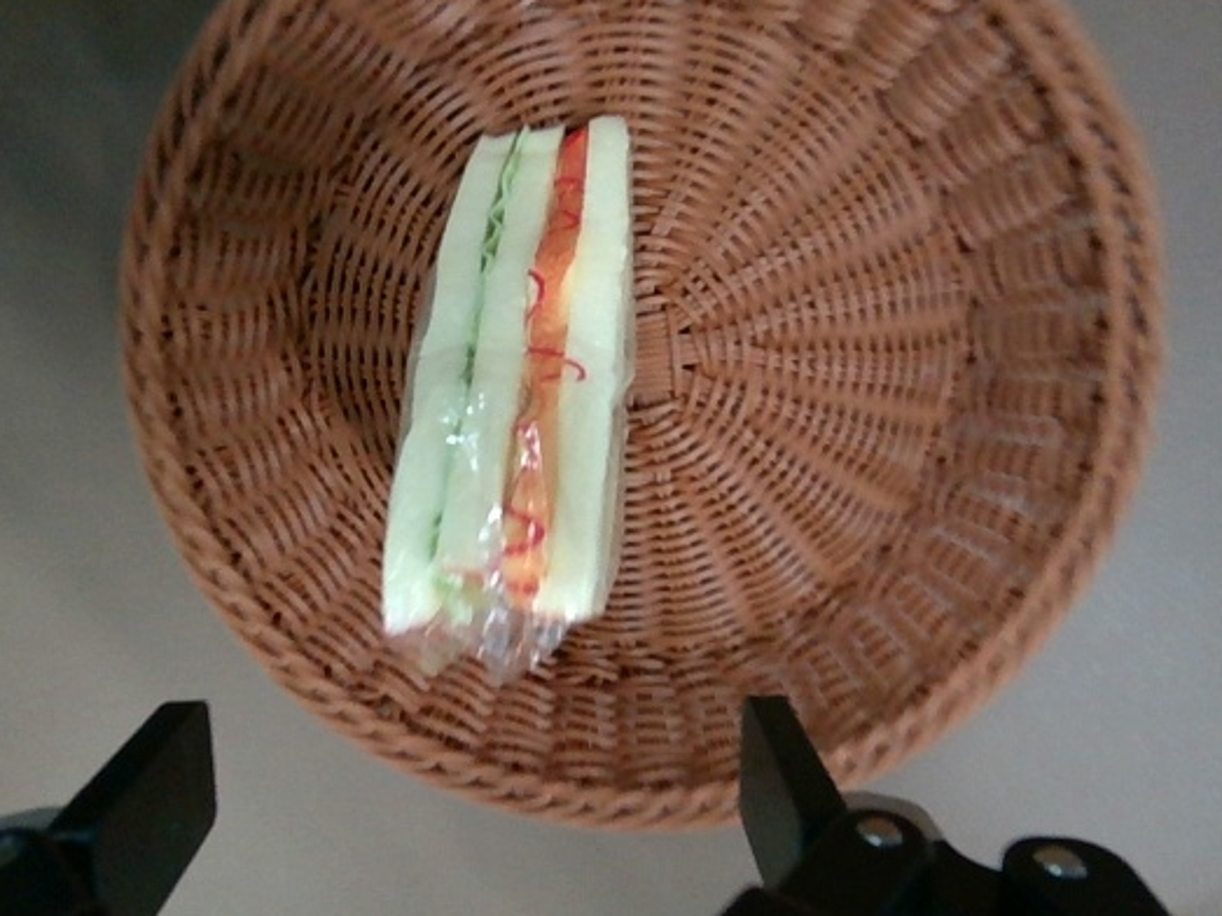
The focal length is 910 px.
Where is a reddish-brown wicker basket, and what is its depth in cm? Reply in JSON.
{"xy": [900, 321], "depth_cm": 29.1}
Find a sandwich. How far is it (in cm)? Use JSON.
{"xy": [512, 396], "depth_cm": 21.6}
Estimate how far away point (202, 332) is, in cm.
27.5
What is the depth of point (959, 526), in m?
0.293
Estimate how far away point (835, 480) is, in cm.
30.4
